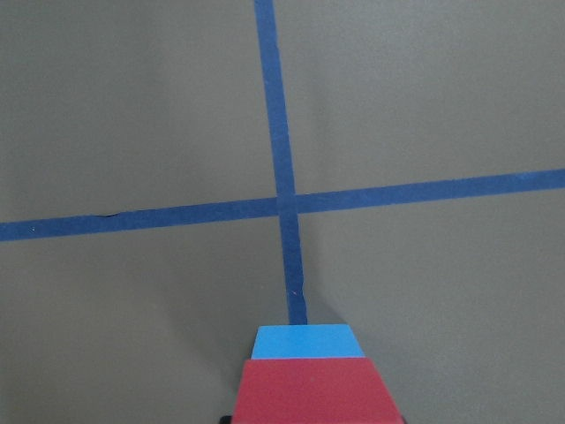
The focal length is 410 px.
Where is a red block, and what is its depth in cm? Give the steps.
Position in the image: (316, 389)
Edges: (239, 390), (387, 390)
Size in the image = 387 - 239 = 148 px
Physical size ≈ 5.1 cm
Depth = focal length × physical size / size in the image = 410 × 5.1 / 148 = 14.1 cm
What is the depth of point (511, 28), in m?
0.215
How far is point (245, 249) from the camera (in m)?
0.221
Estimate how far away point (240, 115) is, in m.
0.219
